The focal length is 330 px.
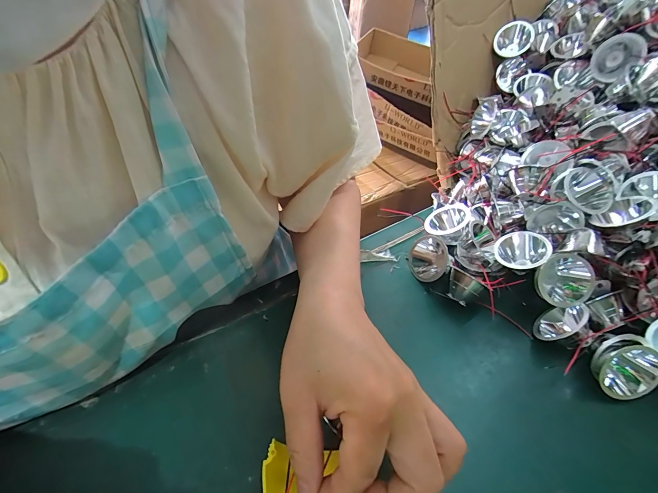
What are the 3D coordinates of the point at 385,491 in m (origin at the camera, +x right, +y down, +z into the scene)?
(0.027, 0.118, 0.157)

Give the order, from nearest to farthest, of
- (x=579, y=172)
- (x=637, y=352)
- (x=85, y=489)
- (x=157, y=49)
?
(x=157, y=49), (x=85, y=489), (x=637, y=352), (x=579, y=172)

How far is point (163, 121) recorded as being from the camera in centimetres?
15.8

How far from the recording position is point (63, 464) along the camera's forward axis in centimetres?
19.9

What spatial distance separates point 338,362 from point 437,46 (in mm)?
363

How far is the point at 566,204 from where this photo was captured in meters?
0.288

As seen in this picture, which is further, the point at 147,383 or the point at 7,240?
the point at 147,383

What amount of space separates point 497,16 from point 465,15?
2.66 inches

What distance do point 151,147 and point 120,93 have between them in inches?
1.02

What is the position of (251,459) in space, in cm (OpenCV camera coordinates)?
(-4.9, 13.5, 20.6)

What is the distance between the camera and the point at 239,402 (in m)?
0.229

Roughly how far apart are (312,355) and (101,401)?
0.171 meters

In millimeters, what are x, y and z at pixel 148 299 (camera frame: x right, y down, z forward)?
(-109, 32, 196)

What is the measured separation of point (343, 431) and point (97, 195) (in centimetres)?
16.5

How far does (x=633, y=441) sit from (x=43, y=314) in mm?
366

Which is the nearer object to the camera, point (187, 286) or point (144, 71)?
point (144, 71)

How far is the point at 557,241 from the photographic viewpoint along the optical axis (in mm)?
283

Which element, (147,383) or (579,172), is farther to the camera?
(579,172)

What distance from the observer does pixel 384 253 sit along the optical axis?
34.2cm

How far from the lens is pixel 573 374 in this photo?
26.2 cm

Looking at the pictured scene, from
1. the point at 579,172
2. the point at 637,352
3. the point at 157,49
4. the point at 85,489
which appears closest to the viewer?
the point at 157,49

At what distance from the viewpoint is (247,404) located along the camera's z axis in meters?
0.228

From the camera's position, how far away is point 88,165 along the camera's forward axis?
154 millimetres
